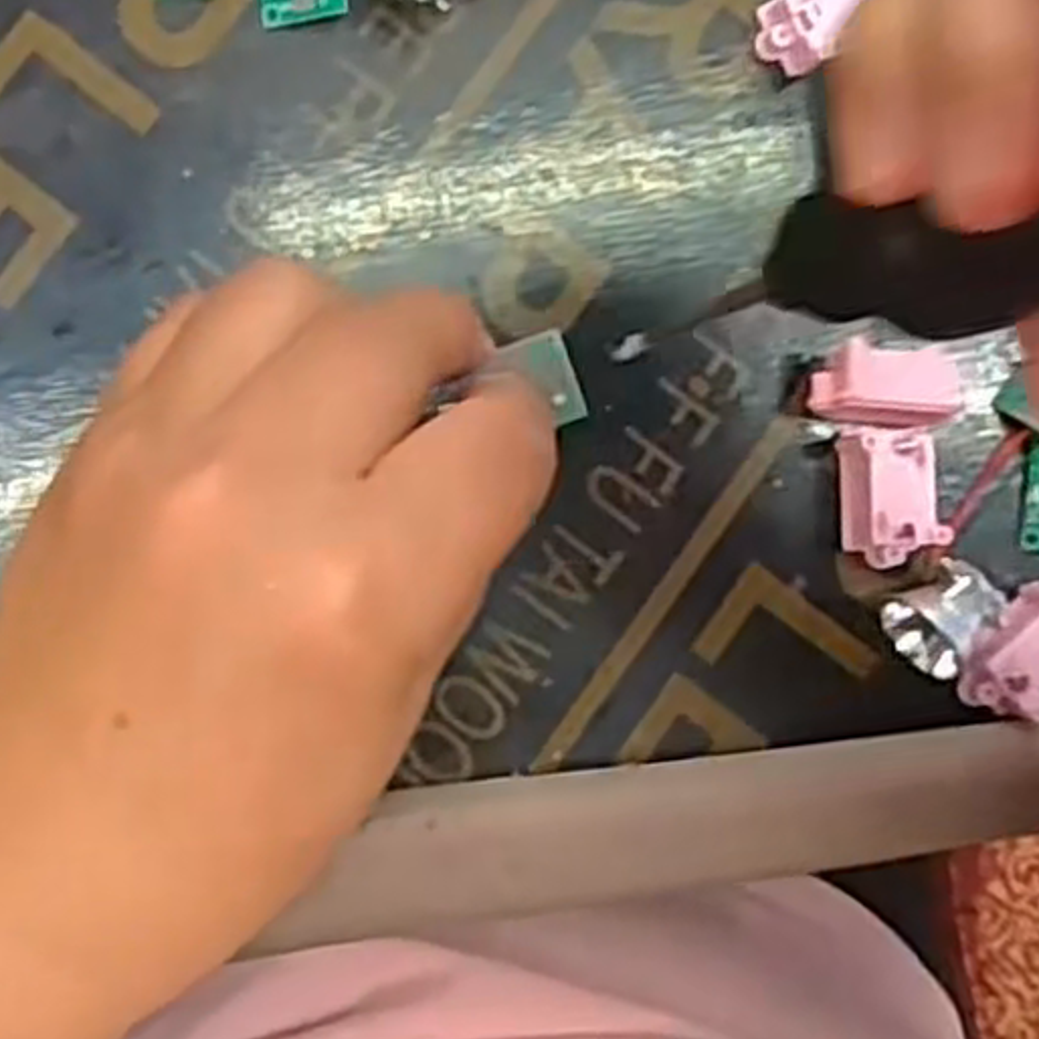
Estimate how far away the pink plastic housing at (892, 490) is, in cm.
30.0
